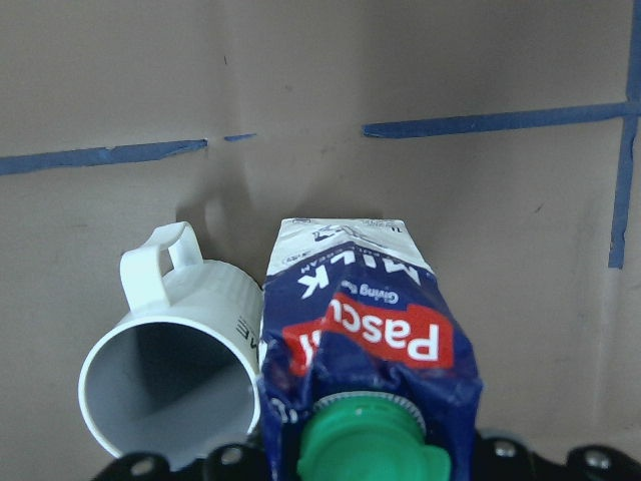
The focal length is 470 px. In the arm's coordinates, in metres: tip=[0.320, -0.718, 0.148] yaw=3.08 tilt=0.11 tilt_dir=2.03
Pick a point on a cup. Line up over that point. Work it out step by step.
Cup: at (171, 391)
Going straight down, the gripper lands at: (329, 286)
Gap right in the picture ≈ -0.093 m
Gap up in the picture ≈ -0.045 m
Picture right, in the arm's axes = (cos(yaw), sin(yaw)) = (cos(3.08), sin(3.08)) = (-0.998, 0.062)
Picture up, in the arm's axes = (-sin(yaw), cos(yaw)) = (-0.062, -0.998)
Move = gap right × picture right + gap up × picture up = -0.093 × (-0.998, 0.062) + (-0.045) × (-0.062, -0.998) = (0.096, 0.039) m
Target = tip + move = (0.320, -0.718) + (0.096, 0.039) = (0.416, -0.679) m
Distance to move = √(0.096² + 0.039²) = 0.104 m
Lined up to begin with (within 0.02 m)? 0.104 ≥ 0.02, so no
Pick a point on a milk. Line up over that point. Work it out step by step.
Milk: at (367, 341)
Going straight down, the gripper lands at: (329, 286)
Gap right in the picture ≈ 0.000 m
Gap up in the picture ≈ 0.035 m (measured in the arm's xy plane; from this camera angle, the point appears below the landing spot)
Picture right, in the arm's axes = (cos(yaw), sin(yaw)) = (cos(3.08), sin(3.08)) = (-0.998, 0.062)
Picture up, in the arm's axes = (-sin(yaw), cos(yaw)) = (-0.062, -0.998)
Move = gap right × picture right + gap up × picture up = 0.000 × (-0.998, 0.062) + 0.035 × (-0.062, -0.998) = (-0.002, -0.035) m
Target = tip + move = (0.320, -0.718) + (-0.002, -0.035) = (0.318, -0.753) m
Distance to move = √((-0.002)² + (-0.035)²) = 0.035 m
Lined up to begin with (within 0.02 m)? 0.035 ≥ 0.02, so no
